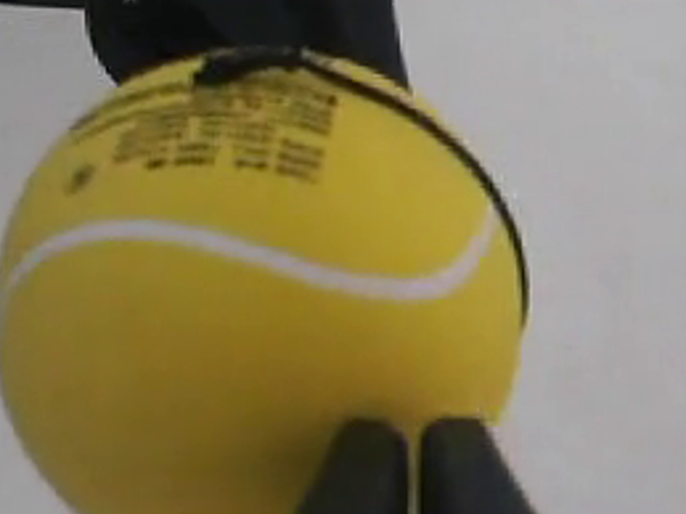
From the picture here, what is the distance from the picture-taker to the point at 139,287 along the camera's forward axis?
0.120 meters

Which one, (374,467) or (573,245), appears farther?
(573,245)

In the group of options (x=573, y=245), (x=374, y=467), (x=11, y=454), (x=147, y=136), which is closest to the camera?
(x=374, y=467)

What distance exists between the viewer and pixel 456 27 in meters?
0.732

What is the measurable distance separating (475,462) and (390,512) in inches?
0.44

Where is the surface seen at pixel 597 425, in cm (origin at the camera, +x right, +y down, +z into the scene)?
(9.1, 6.0, 46.9)

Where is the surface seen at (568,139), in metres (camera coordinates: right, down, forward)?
(0.112, -0.058, 0.640)

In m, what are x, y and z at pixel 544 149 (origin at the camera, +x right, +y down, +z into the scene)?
(0.098, -0.052, 0.630)

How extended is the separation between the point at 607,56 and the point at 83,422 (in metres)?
0.640

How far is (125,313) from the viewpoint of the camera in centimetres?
12.1

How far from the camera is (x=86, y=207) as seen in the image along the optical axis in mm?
123

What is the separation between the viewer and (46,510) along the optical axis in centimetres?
41.0

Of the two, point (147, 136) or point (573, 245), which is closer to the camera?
point (147, 136)

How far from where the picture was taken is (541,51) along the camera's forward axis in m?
0.720

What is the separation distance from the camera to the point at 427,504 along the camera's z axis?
0.328 feet

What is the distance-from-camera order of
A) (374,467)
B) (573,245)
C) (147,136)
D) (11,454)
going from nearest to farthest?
1. (374,467)
2. (147,136)
3. (11,454)
4. (573,245)

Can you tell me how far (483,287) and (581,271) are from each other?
0.431 meters

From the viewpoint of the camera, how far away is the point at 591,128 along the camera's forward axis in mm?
654

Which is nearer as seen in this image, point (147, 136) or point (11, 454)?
point (147, 136)

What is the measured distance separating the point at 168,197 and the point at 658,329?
0.425 metres

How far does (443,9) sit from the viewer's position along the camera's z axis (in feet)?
2.476

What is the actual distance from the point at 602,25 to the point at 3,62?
343mm

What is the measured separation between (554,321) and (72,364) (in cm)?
40.7
